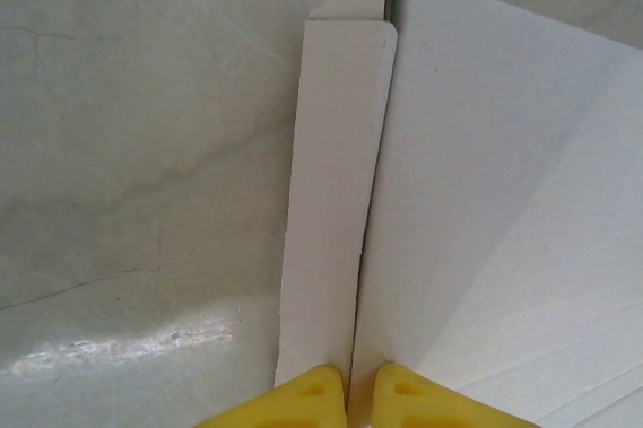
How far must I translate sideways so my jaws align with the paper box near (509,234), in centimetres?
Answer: right: 3.6
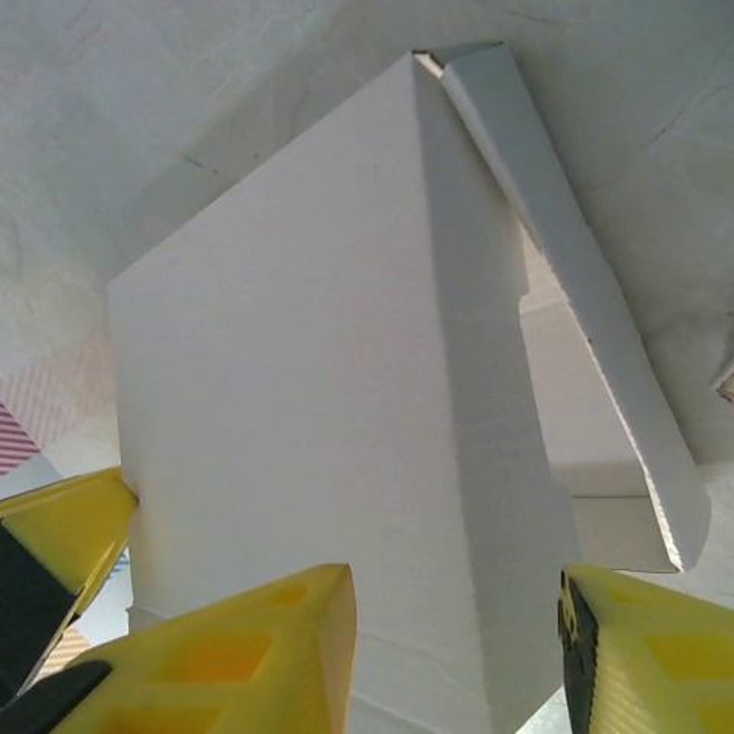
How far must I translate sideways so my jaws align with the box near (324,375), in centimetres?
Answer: left: 3.1
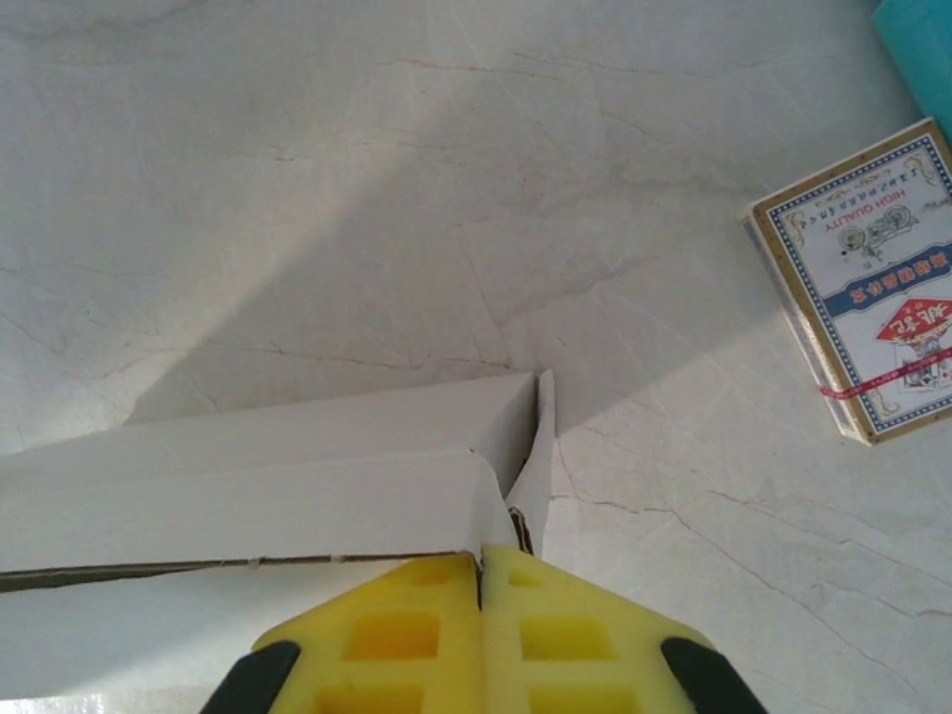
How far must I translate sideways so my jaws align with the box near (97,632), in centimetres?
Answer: left: 7.5
